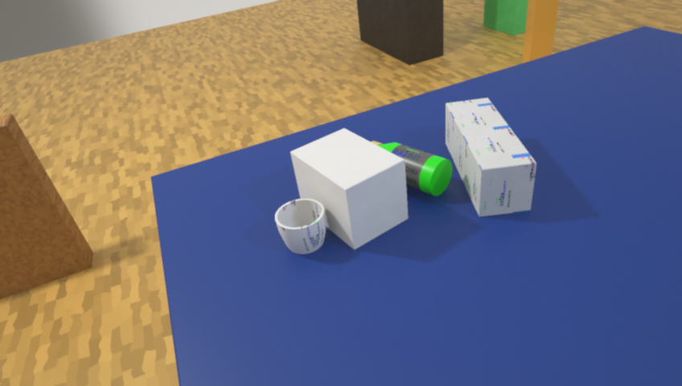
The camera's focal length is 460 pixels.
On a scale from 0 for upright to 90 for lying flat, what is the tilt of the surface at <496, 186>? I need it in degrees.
0

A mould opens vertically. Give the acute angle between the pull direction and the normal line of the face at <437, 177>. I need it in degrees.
90

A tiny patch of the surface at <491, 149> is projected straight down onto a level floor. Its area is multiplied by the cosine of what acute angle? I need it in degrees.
0

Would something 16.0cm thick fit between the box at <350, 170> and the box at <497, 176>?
No

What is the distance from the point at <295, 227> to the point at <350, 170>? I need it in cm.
9.5

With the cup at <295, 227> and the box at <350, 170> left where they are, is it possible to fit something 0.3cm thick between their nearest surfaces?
Yes

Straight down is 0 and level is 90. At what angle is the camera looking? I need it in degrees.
56

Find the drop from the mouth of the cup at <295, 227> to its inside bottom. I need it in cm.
3.3

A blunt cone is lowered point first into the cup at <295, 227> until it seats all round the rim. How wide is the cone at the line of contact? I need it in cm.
4.6

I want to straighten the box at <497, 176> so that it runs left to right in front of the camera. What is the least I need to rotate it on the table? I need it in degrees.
88

